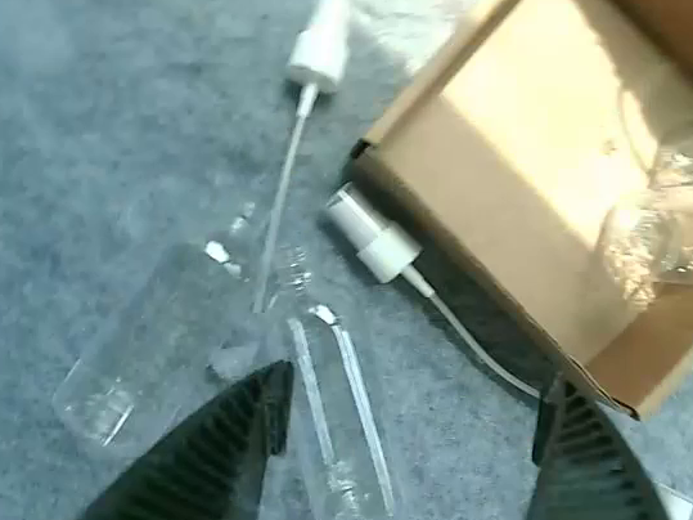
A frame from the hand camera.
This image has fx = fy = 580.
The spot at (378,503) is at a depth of 25.7 centimeters.
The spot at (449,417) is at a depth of 26.0 centimeters.
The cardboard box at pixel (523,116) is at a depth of 26.7 centimeters.
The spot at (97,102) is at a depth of 24.4 centimeters.
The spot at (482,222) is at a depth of 26.3 centimeters.
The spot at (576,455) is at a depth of 9.6 centimeters.
